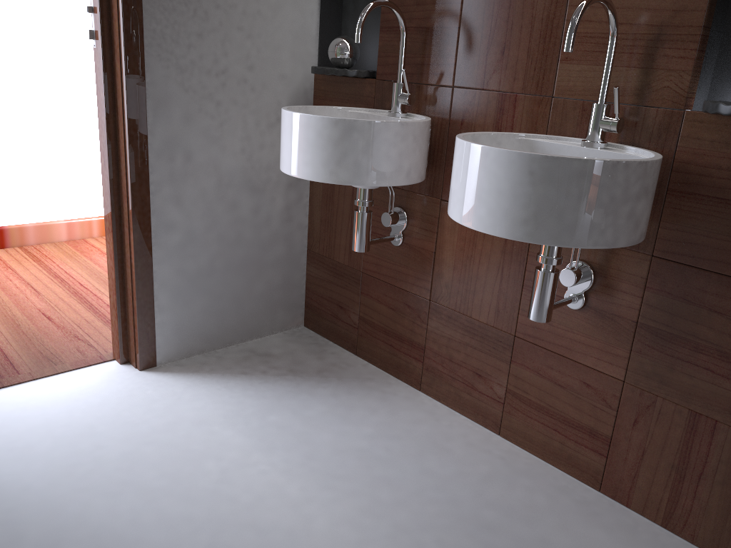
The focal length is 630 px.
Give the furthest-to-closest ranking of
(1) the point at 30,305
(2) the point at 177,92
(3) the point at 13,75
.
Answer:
(3) the point at 13,75 > (1) the point at 30,305 > (2) the point at 177,92

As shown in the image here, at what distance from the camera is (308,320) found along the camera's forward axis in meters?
2.46

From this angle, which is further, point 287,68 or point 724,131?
point 287,68

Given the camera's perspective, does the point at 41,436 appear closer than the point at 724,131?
No

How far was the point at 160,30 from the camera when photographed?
1799 mm

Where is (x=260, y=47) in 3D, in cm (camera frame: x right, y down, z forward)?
(-34, -72, 202)

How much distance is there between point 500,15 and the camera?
1.61 metres

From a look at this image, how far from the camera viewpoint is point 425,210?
1905 mm

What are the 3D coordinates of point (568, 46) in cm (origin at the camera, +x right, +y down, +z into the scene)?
(40, -45, 125)

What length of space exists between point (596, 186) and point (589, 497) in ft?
2.85

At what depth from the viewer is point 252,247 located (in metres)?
2.22

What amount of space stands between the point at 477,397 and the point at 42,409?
125cm

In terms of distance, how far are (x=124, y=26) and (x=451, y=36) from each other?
2.93 ft

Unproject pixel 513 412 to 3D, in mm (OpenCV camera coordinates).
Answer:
(418, 389, 1785)

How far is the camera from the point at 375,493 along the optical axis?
156cm

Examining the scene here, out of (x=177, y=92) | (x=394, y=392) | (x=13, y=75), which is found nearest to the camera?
(x=177, y=92)

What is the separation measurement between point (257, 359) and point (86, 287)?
0.99 m

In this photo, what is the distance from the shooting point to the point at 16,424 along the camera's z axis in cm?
173

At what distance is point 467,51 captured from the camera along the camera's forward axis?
5.58 ft

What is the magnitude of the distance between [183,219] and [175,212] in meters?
0.04

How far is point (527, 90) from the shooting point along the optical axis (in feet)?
5.20

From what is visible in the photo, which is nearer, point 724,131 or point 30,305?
point 724,131

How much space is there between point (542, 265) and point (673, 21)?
0.57m
